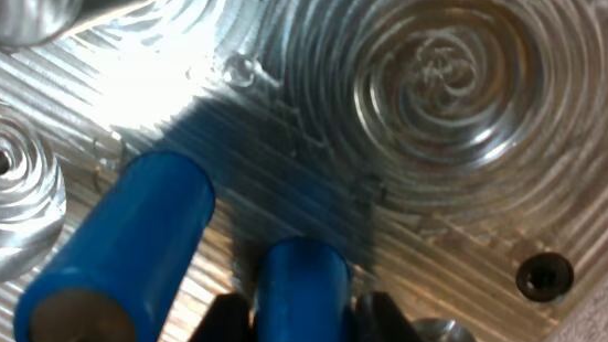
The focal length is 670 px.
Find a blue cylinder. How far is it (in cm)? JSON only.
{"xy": [93, 313], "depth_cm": 8.3}
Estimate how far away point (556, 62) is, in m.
0.111
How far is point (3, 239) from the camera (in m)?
0.131
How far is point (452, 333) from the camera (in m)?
0.130
